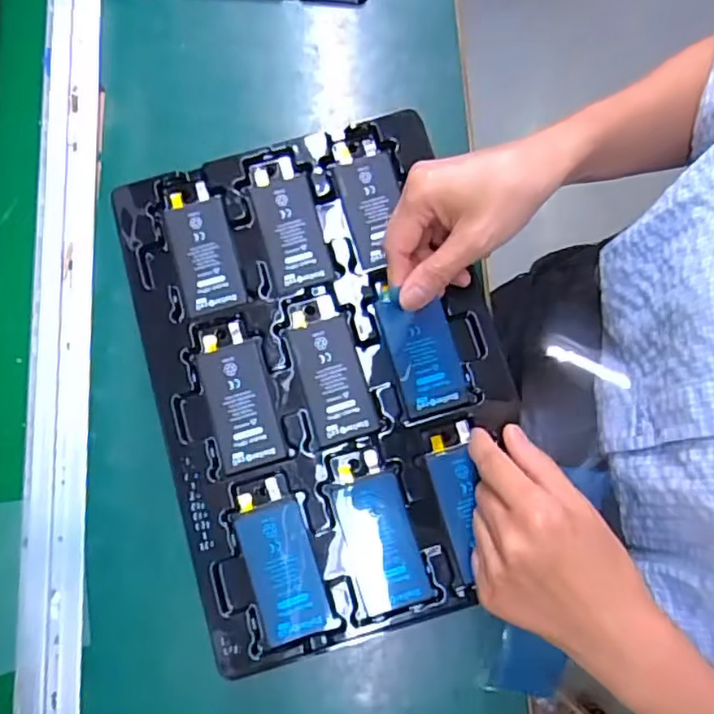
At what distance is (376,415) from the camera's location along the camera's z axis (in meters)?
0.415

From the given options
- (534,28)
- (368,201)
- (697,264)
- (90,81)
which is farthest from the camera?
(534,28)

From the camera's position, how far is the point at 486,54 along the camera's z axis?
4.774 feet

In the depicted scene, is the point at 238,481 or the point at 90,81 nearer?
the point at 238,481

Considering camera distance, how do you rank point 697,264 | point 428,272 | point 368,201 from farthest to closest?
point 368,201 > point 428,272 > point 697,264

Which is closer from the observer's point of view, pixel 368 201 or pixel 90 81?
pixel 368 201

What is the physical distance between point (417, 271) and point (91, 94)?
0.325 meters

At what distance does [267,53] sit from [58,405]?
328mm

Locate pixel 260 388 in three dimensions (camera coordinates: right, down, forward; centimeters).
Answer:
(-6.4, 2.1, 42.0)

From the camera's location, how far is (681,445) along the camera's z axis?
0.328 metres

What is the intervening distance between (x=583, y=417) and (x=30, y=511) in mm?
426

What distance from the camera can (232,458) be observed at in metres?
0.409

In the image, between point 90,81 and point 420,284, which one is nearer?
point 420,284

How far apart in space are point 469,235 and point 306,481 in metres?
0.185

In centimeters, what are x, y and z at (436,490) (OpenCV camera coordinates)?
(5.1, 8.7, 40.8)

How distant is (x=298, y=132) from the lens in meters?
0.503

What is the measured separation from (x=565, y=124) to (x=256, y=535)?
12.47 inches

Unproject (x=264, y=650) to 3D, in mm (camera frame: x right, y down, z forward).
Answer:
(-56, 179, 382)

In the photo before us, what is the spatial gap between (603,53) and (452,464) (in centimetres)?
146.1

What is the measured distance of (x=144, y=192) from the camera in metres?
0.444

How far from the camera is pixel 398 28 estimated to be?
0.521m

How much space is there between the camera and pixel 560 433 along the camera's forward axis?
51.5cm

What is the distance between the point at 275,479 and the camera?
0.407 metres
